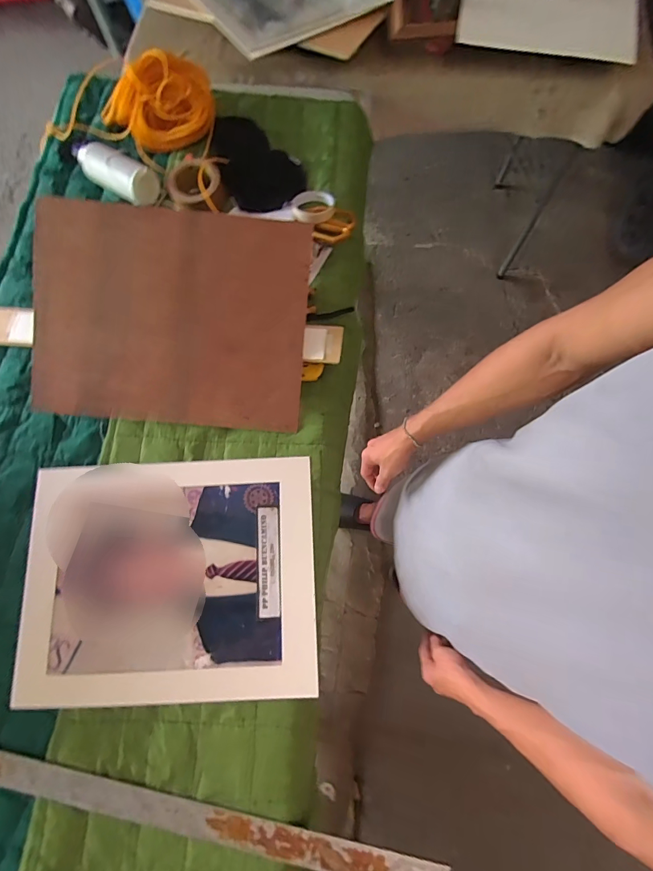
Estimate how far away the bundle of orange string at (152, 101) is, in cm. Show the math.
Edge pixels: (101, 113), (215, 113)
Real size ≈ 23.8 cm
Apparent size = 215 − 101 = 114 px
Focal length ≈ 380 px
Depth = focal length × real size / apparent size = 380 × 23.8 / 114 = 79.3 cm
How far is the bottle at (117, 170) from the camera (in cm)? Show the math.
Edge pixels: (72, 149), (159, 197)
Real size ≈ 20.3 cm
Apparent size = √((159 − 72)² + (197 − 149)²) = 99 px
Depth = focal length × real size / apparent size = 380 × 20.3 / 99 = 77.9 cm
